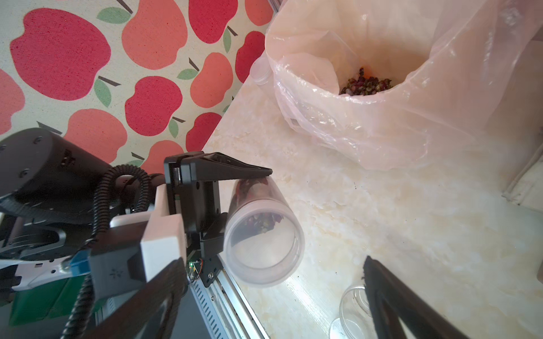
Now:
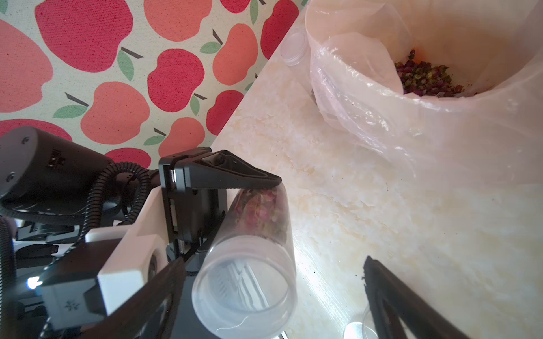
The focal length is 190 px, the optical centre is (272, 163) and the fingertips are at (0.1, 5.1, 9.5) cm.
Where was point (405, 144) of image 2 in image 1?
[349, 135]
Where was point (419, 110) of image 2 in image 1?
[351, 106]
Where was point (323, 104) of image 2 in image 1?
[285, 112]
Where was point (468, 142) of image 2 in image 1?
[390, 127]
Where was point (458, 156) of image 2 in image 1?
[386, 140]
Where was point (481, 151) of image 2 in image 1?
[400, 133]
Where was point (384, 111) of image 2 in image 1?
[330, 111]
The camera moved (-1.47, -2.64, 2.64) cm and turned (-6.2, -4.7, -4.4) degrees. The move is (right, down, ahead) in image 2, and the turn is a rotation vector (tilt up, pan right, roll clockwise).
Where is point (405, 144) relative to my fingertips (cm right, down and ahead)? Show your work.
Same point in image 1: (349, 135)
Lens distortion: small
Without the rotation = (349, 135) rotated by (6.2, 4.7, 4.4) degrees = (373, 119)
Shift in x = 373 − 405 = -32 px
Pixels from centre = 373 − 272 = 101 px
Depth = (focal length × move right − pixels from centre × move ahead) ÷ shift = (190 × (-1.47) − 101 × 2.64) ÷ (-32) = (-279.3 − 266.64) ÷ (-32) = -545.94 ÷ (-32) = 17.1 cm
Right of the camera = (x − centre x) × depth ÷ focal length = (405 − 272) × 17.1 ÷ 190 = 12.0 cm
Down from the camera = (y − centre y) × depth ÷ focal length = (144 − 163) × 17.1 ÷ 190 = -1.7 cm
From the fingertips = (right, down, depth) − fingertips = (12.0, -1.7, 17.1) − (0.1, 5.1, 9.5) = (11.9, -6.8, 7.6) cm
Would the fingertips close on that exact spot? no
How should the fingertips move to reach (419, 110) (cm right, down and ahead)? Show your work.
Same point in image 1: (351, 106)
Lens distortion: small
Without the rotation = (351, 106) rotated by (6.2, 4.7, 4.4) degrees = (379, 87)
Shift in x = 379 − 419 = -40 px
Pixels from centre = 379 − 272 = 107 px
Depth = (focal length × move right − pixels from centre × move ahead) ÷ shift = (190 × (-1.47) − 107 × 2.64) ÷ (-40) = (-279.3 − 282.48) ÷ (-40) = -561.78 ÷ (-40) = 14.0 cm
Right of the camera ≈ 10.8 cm
Down from the camera ≈ -3.7 cm
From the fingertips = (right, down, depth) − fingertips = (10.8, -3.7, 14.0) − (0.1, 5.1, 9.5) = (10.7, -8.8, 4.5) cm
Would the fingertips close on that exact spot? no
